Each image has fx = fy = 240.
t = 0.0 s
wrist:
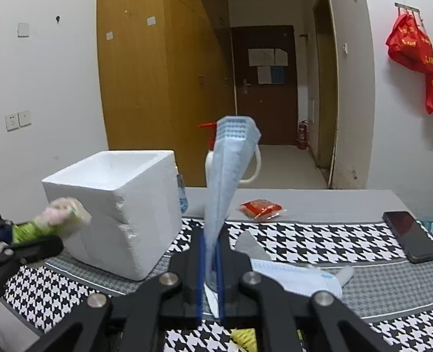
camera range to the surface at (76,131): 1350 millimetres
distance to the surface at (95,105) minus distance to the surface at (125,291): 1201 millimetres
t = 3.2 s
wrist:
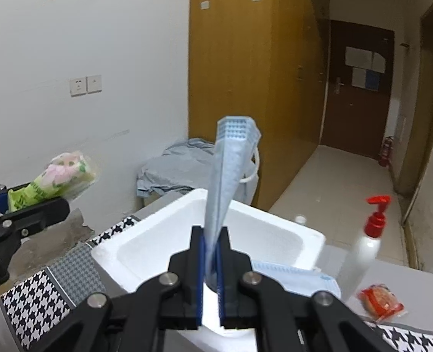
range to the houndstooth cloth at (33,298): 266 millimetres
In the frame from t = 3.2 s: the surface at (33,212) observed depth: 116 millimetres
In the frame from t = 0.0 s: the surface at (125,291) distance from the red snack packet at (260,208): 303 millimetres
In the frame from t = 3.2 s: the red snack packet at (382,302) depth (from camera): 266 millimetres
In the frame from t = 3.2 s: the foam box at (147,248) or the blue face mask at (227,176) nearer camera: the blue face mask
